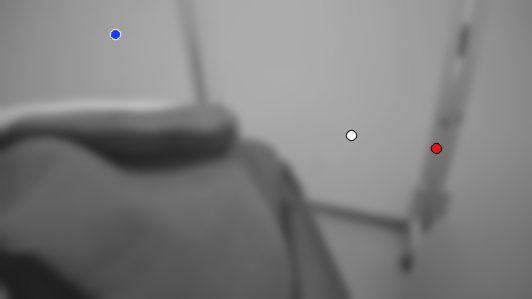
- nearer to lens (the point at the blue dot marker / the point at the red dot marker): The point at the red dot marker
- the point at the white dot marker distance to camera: 78 centimeters
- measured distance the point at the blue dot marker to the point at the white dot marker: 106 centimeters
